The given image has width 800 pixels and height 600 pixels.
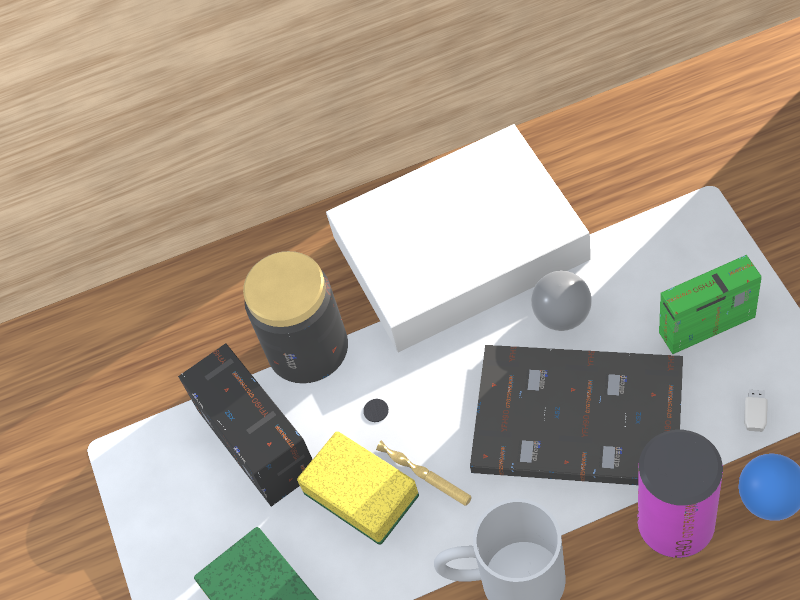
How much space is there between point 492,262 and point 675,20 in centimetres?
51.6

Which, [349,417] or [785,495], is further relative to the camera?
[349,417]

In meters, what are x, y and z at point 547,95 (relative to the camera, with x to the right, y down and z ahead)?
(0.179, -0.249, 1.689)

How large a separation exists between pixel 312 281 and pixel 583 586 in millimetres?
357

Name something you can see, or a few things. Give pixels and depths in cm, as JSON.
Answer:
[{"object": "coin", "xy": [376, 410], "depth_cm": 130.5}]

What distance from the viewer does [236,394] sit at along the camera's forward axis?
1.253 meters

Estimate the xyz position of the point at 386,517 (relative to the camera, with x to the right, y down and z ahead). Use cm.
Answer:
(-1.2, 19.0, 121.5)

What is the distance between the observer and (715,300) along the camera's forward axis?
1242 mm

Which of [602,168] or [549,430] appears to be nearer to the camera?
[549,430]

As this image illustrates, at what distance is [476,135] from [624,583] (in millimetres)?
687

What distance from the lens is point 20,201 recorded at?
59.51 inches

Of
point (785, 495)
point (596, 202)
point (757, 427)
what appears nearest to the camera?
point (785, 495)

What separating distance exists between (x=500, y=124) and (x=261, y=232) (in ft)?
1.326

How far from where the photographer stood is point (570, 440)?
4.093ft

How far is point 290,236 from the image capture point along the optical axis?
4.682 feet

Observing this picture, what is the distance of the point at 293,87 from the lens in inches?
59.89

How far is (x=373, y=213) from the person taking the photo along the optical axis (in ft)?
4.486

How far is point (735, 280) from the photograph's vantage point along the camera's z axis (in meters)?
1.242
